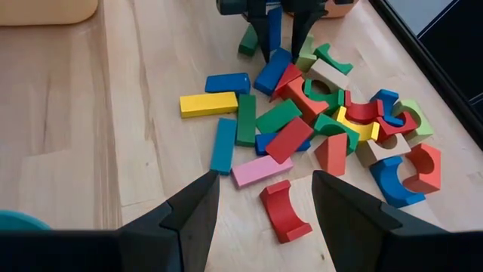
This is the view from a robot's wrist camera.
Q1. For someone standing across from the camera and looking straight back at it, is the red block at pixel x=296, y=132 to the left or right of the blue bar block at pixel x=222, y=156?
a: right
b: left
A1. b

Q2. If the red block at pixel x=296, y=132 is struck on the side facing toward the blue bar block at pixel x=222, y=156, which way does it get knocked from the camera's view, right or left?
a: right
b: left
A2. a

